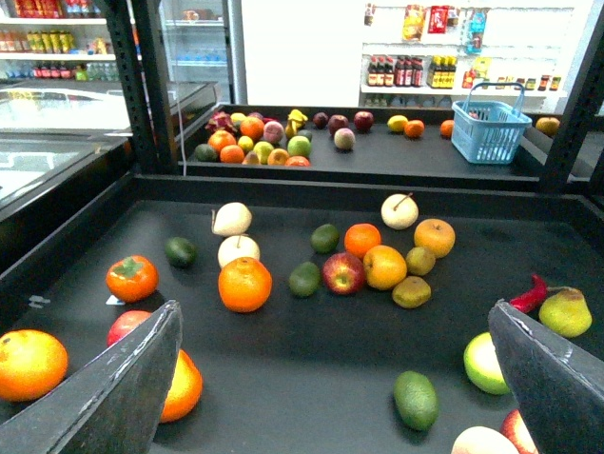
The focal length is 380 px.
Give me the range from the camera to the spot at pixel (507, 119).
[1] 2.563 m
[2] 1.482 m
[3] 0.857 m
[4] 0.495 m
[2] 1.482 m

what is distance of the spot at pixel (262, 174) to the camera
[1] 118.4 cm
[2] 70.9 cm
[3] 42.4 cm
[1] 118.4 cm

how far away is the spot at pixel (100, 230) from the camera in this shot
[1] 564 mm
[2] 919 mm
[2] 919 mm

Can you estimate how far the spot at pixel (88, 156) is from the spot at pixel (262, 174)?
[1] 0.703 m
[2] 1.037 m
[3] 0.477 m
[3] 0.477 m

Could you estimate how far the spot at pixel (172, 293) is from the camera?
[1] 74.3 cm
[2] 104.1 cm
[1] 74.3 cm

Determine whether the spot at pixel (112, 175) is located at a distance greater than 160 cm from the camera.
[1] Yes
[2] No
[2] No

